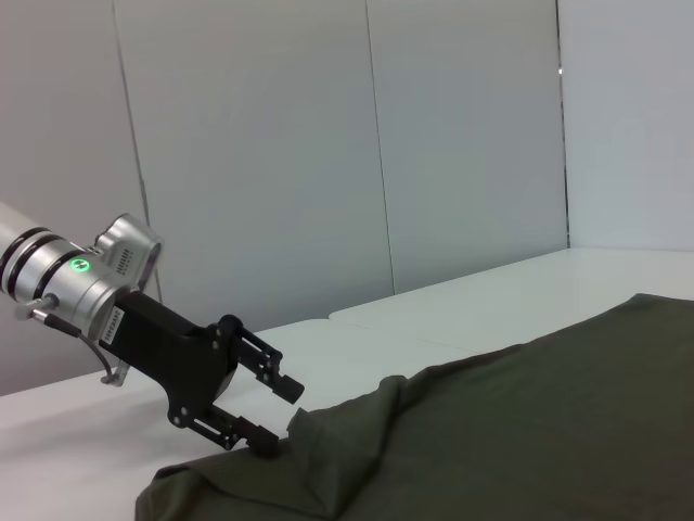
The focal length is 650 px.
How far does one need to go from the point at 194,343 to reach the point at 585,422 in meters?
0.299

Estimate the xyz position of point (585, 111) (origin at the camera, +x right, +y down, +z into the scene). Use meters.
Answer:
(0.435, -0.283, 1.243)

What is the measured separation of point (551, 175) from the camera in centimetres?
129.4

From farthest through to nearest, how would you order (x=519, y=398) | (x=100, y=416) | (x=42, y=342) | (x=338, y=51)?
(x=338, y=51), (x=42, y=342), (x=100, y=416), (x=519, y=398)

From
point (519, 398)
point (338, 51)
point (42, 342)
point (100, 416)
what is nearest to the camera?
point (519, 398)

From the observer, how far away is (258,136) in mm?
1023

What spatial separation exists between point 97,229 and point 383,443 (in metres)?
0.595

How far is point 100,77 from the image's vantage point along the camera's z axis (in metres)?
0.907

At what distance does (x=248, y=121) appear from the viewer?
1.013 meters

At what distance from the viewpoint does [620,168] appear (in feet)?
3.946

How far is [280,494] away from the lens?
433 millimetres

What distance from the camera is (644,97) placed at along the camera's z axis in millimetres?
1138

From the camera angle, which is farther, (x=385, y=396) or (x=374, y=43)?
(x=374, y=43)

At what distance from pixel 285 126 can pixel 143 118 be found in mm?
217

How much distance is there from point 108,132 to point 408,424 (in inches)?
24.86

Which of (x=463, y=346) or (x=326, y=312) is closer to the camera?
(x=463, y=346)

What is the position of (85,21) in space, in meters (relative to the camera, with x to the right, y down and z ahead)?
(-0.361, -0.324, 0.893)

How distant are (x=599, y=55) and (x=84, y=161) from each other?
35.19 inches

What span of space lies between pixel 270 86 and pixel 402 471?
73.2 cm

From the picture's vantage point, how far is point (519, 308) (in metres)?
0.890

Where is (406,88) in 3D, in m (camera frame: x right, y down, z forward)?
(0.091, -0.300, 1.139)

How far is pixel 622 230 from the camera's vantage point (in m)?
1.223

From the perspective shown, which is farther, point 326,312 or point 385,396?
point 326,312
